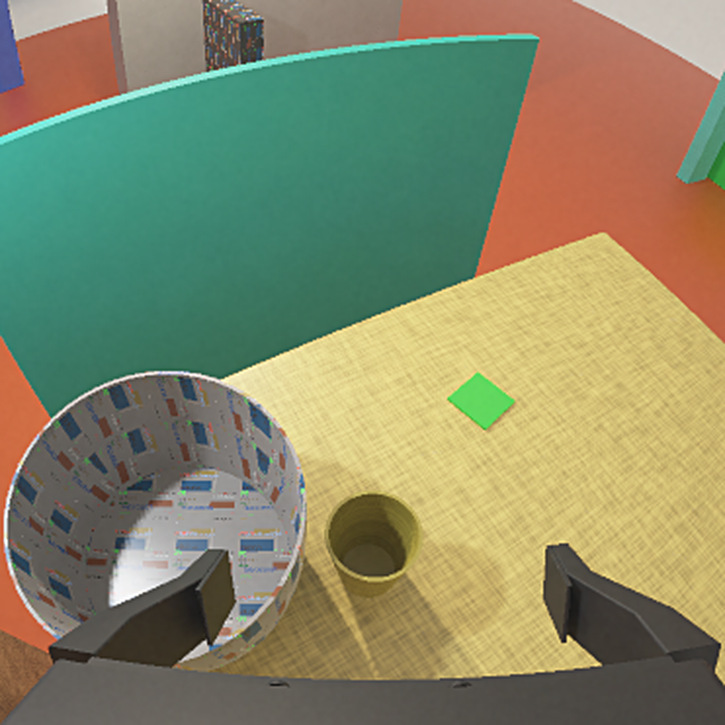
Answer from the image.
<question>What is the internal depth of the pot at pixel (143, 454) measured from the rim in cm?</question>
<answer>12.6</answer>
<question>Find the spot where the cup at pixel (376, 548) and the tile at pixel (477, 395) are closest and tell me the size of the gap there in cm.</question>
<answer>16.8</answer>
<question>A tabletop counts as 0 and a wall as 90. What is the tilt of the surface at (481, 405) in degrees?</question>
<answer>0</answer>
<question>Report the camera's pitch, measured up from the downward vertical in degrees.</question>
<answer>39</answer>
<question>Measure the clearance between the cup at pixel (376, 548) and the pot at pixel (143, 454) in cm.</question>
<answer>1.4</answer>
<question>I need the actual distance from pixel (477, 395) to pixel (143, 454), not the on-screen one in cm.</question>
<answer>35.2</answer>
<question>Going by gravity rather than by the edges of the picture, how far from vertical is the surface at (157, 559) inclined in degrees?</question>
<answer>90</answer>
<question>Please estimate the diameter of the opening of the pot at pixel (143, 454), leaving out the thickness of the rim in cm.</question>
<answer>22.6</answer>
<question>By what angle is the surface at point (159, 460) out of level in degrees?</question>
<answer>75</answer>
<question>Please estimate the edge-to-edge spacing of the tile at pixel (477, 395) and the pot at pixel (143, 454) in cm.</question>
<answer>21.3</answer>
